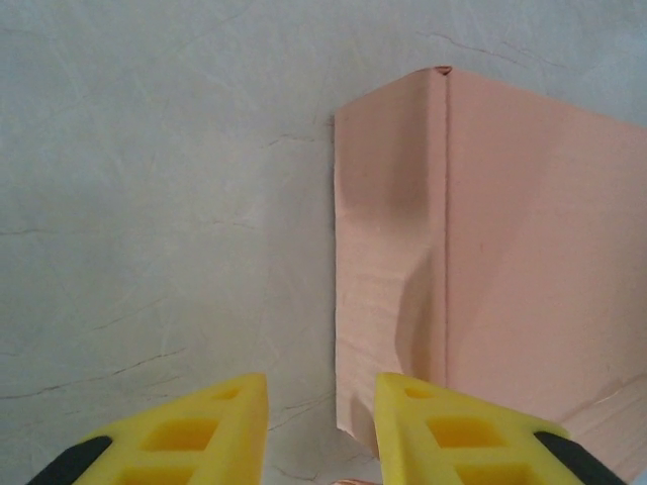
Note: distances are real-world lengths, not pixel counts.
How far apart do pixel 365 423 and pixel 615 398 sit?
104 mm

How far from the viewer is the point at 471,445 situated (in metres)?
0.071

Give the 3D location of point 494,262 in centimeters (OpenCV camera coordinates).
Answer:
(4.5, 0.5, 10.1)

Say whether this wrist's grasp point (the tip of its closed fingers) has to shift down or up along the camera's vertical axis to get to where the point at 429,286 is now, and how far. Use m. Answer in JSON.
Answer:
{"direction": "up", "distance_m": 0.025}

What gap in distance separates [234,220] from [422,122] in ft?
0.178

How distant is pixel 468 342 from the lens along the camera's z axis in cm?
9.7

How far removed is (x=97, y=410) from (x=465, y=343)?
88mm

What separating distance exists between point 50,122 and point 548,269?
0.441ft

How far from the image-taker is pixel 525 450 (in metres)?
0.058

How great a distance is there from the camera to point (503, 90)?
0.100 meters

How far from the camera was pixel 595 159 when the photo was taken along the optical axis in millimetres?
131

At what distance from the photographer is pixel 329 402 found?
127 millimetres

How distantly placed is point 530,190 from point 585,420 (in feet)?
0.282

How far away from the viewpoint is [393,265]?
99mm

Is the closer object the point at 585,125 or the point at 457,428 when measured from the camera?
the point at 457,428

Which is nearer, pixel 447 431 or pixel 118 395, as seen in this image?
pixel 447 431

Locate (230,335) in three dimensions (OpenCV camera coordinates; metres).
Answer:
(-0.024, 0.025, 0.109)

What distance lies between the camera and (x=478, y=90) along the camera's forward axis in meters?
0.095

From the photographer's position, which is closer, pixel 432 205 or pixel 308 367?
pixel 432 205

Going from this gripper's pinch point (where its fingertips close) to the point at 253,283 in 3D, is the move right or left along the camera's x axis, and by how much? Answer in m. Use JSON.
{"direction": "left", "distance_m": 0.019}

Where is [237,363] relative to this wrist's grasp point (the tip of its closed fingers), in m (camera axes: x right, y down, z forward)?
(-0.023, -0.002, 0.017)

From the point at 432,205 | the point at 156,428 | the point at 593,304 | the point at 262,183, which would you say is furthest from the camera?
the point at 593,304

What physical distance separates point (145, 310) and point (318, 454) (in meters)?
0.072

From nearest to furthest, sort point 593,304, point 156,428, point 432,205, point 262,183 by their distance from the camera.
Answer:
point 156,428 < point 432,205 < point 262,183 < point 593,304

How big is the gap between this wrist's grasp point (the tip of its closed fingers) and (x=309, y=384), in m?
0.032

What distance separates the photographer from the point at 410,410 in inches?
2.76

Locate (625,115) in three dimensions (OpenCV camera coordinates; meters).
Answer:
(0.191, -0.080, 0.244)
